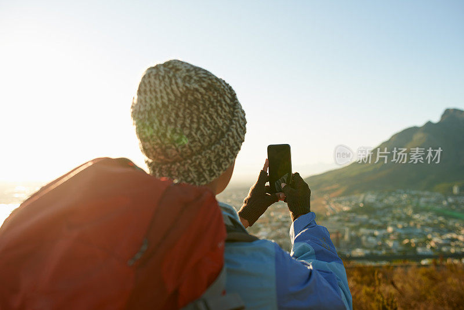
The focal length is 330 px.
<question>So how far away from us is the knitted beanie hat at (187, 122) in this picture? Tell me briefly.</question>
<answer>The camera is 585 mm from the knitted beanie hat at (187, 122).</answer>
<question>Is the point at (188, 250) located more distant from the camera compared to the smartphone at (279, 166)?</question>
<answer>No.</answer>
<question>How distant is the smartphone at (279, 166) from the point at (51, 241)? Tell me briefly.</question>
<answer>roughly 620 mm</answer>
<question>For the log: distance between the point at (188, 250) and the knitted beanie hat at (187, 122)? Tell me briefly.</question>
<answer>Straight line: 228 mm.</answer>
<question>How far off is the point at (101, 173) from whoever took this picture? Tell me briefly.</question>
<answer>The point at (101, 173) sits about 498 mm away.</answer>
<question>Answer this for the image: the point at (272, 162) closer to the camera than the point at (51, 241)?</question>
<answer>No.</answer>
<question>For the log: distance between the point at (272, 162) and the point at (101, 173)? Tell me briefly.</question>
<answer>Estimated: 542 mm.</answer>
